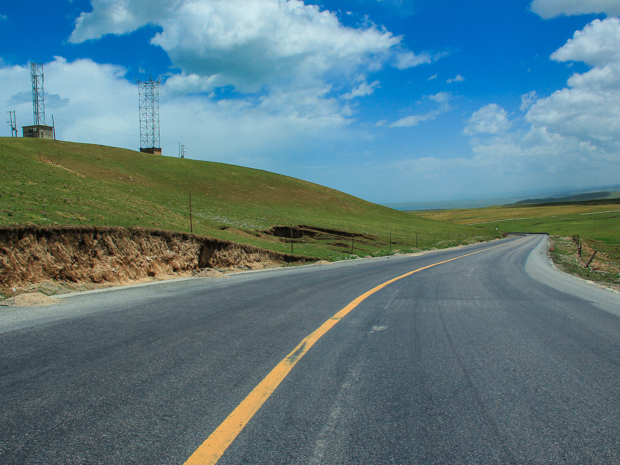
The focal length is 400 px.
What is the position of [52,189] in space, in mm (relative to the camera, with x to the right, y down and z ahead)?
(-12273, -2019, 18800)

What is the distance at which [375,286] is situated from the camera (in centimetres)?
1127

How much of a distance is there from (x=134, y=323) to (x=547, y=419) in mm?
5172

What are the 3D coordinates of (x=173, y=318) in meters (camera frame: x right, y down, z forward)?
(-2.15, 1.36, 6.25)

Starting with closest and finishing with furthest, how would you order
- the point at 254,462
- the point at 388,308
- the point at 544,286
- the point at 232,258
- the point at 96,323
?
the point at 254,462, the point at 96,323, the point at 388,308, the point at 544,286, the point at 232,258

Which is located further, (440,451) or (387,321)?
(387,321)

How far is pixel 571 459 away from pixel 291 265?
61.8 ft

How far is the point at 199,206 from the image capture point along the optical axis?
4775cm

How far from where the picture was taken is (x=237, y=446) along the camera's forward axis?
8.55 feet

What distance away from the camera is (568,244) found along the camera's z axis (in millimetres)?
56422

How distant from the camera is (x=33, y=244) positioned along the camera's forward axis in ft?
33.3

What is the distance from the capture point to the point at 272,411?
10.2 feet

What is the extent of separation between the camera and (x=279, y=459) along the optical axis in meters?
2.49

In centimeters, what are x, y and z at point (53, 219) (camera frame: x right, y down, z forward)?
(-816, -42, 1256)

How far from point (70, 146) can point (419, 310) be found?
260 ft

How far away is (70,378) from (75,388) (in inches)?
11.0

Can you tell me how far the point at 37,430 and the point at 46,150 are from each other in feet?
240

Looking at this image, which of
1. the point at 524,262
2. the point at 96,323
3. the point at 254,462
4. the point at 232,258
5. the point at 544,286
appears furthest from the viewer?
the point at 524,262

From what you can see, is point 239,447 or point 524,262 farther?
point 524,262

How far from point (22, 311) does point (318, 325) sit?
504cm

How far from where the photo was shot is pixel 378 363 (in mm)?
4332

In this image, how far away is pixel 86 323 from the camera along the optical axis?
5783 mm
